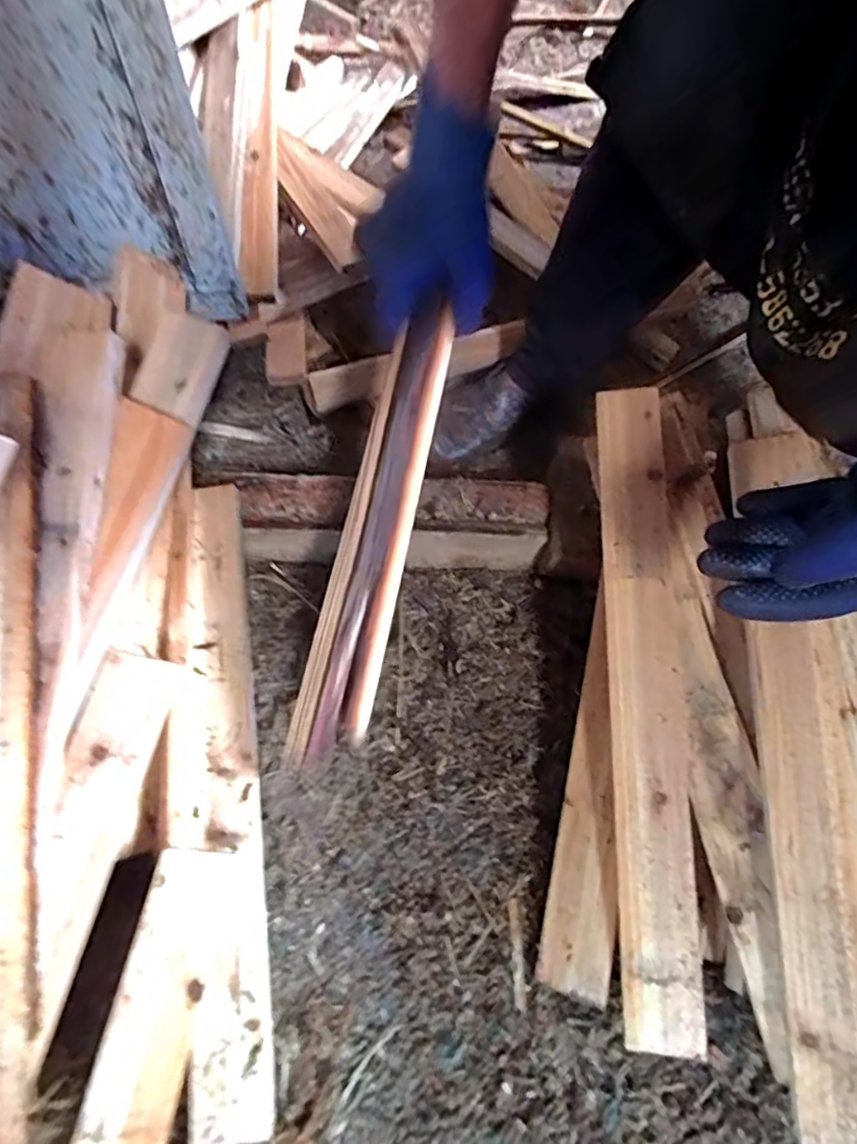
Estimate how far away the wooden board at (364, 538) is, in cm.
44.2
